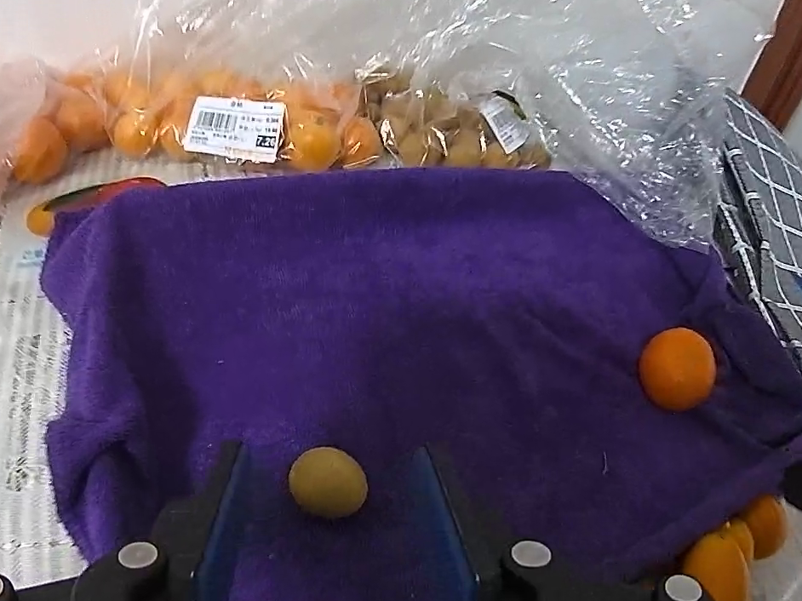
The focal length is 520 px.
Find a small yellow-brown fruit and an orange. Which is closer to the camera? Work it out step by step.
Small yellow-brown fruit: at (327, 479), depth: about 16.2 cm
Orange: at (675, 369), depth: about 20.4 cm
Compare the depths: 16.2 < 20.4
Closer: small yellow-brown fruit
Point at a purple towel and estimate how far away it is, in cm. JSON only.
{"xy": [385, 311], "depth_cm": 23.7}
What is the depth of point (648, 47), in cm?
25.5
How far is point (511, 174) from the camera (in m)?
0.276
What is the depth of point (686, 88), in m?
0.257
